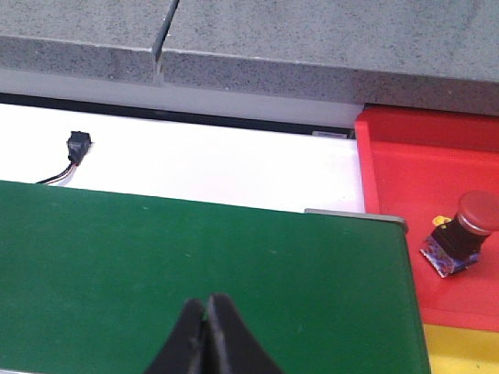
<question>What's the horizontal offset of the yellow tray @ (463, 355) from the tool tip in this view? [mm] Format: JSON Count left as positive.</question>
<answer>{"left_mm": -195}</answer>
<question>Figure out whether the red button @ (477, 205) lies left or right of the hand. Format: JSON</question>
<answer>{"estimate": "right"}</answer>
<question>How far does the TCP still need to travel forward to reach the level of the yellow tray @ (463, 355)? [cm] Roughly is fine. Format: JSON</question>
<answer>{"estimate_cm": 19}</answer>
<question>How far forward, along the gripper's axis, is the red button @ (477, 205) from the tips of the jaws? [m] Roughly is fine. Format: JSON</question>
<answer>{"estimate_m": 0.23}</answer>
